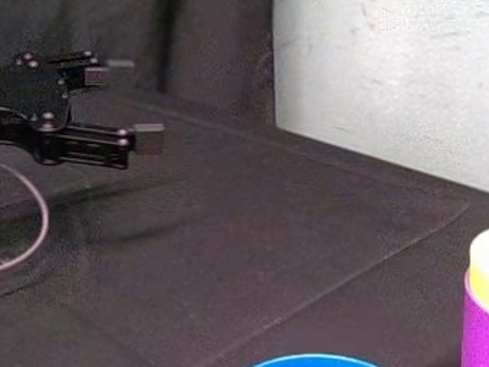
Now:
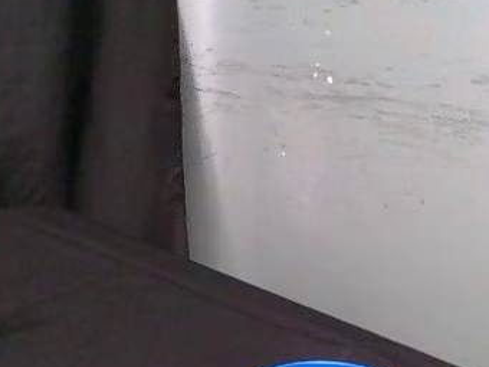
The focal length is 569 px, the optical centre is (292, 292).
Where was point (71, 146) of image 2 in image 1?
[162, 27]
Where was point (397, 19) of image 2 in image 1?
out of view
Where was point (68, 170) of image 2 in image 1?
[159, 53]
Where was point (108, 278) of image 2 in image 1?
[220, 147]
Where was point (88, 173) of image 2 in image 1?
[178, 56]
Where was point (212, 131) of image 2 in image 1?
[295, 14]
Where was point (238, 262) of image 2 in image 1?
hidden
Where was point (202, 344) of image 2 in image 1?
[325, 198]
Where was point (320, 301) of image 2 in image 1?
hidden
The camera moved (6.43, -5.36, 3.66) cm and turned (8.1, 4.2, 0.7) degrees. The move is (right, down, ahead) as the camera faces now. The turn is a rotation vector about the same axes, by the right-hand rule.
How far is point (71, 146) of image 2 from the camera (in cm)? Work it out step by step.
Match in image 1: (162, 27)
Lens distortion: small
Corrected for the turn = (162, 27) rotated by (-8.1, -4.2, -0.7) degrees = (123, 117)
Disparity in x = 123 − 71 = 52 px
Pixels from centre = 123 − 292 = -169 px
Depth = (focal length × move right − pixels from centre × move ahead) ÷ disparity = (569 × 6.43 − (-169) × 3.66) ÷ 52 = (3658.67 − (-618.54)) ÷ 52 = 4277.21 ÷ 52 = 82.3 cm
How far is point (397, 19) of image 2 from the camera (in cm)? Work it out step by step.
Match in image 1: out of view, so can't triangulate
Estimated depth ≈ 66.9 cm
